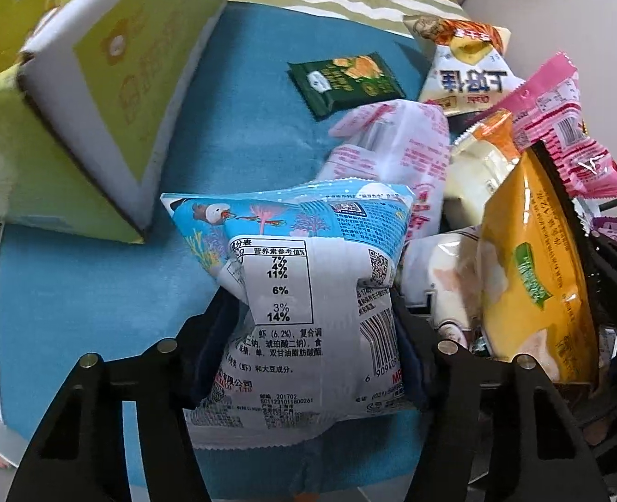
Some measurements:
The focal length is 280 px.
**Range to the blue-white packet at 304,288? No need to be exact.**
about 8 cm

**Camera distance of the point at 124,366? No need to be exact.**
about 7 cm

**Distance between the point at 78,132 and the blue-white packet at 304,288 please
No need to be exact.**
about 8 cm

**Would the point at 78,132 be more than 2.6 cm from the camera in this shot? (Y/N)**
Y

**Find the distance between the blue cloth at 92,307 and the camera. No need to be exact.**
about 12 cm

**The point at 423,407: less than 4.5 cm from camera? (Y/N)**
N

